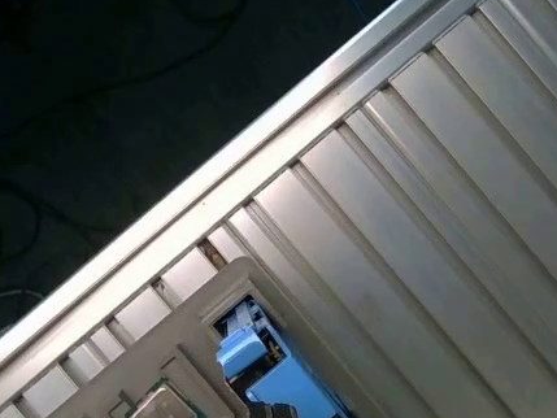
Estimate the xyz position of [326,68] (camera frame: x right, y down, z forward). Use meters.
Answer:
(0.031, -0.093, 0.346)

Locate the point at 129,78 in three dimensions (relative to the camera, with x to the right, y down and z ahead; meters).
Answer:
(-0.336, -0.293, 1.141)

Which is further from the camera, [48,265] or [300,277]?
[48,265]

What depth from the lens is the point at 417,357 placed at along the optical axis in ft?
1.12

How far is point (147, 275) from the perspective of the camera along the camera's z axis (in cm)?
33.1

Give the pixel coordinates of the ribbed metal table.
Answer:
(499,170)

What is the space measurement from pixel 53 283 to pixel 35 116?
378mm

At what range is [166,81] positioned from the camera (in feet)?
3.77

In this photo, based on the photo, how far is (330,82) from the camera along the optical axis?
0.34 meters

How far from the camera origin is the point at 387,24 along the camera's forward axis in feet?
1.15

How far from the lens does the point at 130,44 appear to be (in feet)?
3.76

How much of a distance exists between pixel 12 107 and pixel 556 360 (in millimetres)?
1140

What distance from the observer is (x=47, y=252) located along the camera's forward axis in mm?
1107

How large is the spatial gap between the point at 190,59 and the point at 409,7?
879mm

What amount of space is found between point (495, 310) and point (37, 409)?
1.015ft

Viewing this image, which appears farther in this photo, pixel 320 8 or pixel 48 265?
pixel 320 8

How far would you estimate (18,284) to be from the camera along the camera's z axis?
110.0cm

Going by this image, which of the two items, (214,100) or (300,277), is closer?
(300,277)
